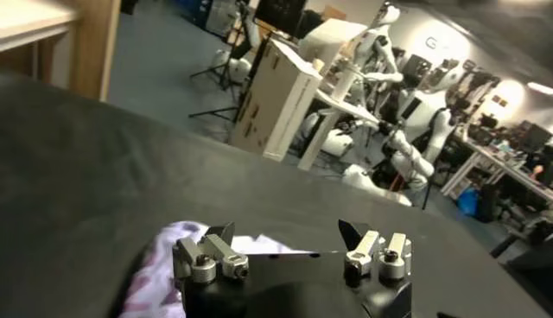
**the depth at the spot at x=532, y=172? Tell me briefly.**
The spot at x=532, y=172 sits about 2990 mm away.

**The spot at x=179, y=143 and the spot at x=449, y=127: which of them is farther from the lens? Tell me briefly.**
The spot at x=449, y=127 sits farther back.

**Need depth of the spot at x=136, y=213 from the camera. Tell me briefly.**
Approximately 336 mm.

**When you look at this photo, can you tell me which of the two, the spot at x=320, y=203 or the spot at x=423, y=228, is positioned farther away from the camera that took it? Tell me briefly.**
The spot at x=423, y=228 is further.

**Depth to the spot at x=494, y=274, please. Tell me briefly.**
The spot at x=494, y=274 sits about 629 mm away.

